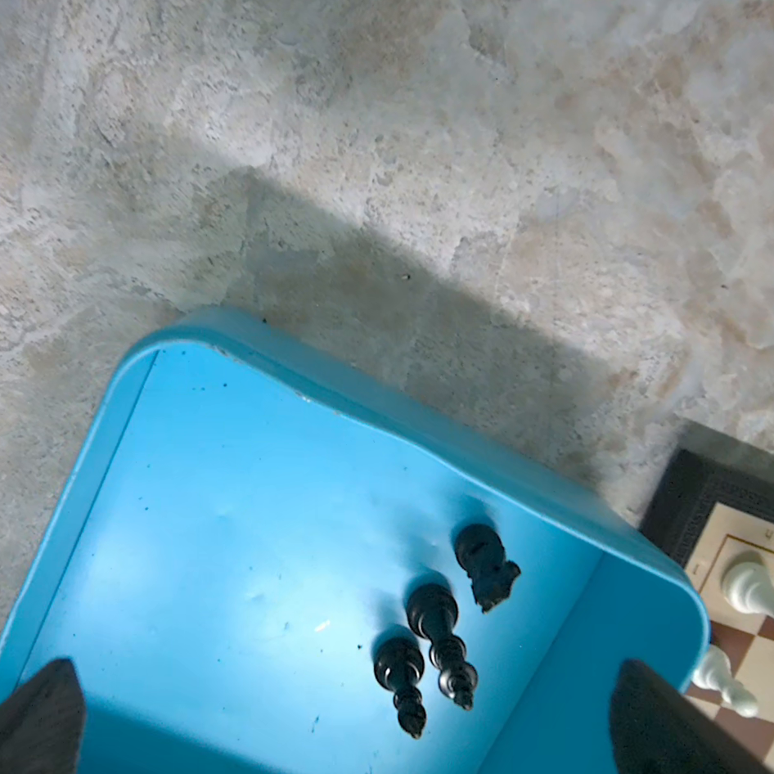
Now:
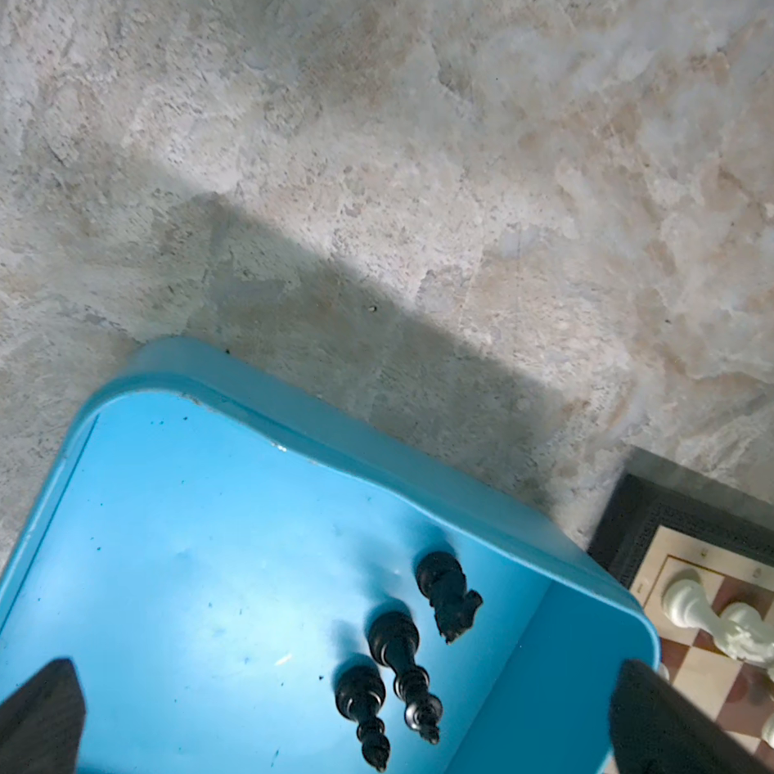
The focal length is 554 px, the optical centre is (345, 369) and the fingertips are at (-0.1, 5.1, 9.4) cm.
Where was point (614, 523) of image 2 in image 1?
[666, 501]
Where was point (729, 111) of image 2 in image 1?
out of view
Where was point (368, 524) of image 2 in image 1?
[405, 493]
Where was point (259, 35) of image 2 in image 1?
[290, 12]
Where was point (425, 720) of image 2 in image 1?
[459, 687]
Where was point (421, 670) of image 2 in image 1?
[457, 639]
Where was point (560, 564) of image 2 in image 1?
[606, 534]
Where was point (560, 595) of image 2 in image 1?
[610, 567]
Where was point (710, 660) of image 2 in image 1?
out of view
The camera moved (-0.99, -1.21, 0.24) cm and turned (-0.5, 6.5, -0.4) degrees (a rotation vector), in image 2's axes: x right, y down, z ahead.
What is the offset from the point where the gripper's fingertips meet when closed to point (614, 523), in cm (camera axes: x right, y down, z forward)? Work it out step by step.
In image 1: (666, 501)
Lens distortion: small
Corrected for the turn = (666, 501) rotated by (0.5, -6.5, 0.4) degrees = (586, 491)
Disparity in y = 491 - 523 = -32 px
Pixels from centre = 491 - 369 = 122 px
Depth = (focal length * move down - pixels from centre * move ahead) / disparity = (554 * (-1.21) - 122 * 0.24) / (-32) = (-670.34 - 29.28) / (-32) = -699.62 / (-32) = 21.9 cm
Right of the camera: about 10.6 cm
Down from the camera: about 5.6 cm
Offset = (right, down, depth) - fingertips = (10.6, 5.6, 21.9) - (-0.1, 5.1, 9.4) = (10.7, 0.5, 12.5) cm
Would the fingertips close on that exact spot? no
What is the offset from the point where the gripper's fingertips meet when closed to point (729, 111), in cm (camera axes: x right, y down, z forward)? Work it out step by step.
In image 1: out of view, so can't triangulate
Estimated depth: about 20.4 cm
Right of the camera: about 14.2 cm
Down from the camera: about -8.9 cm
Offset = (right, down, depth) - fingertips = (14.2, -8.9, 20.4) - (-0.1, 5.1, 9.4) = (14.3, -14.0, 11.0) cm
Would the fingertips close on that exact spot? no
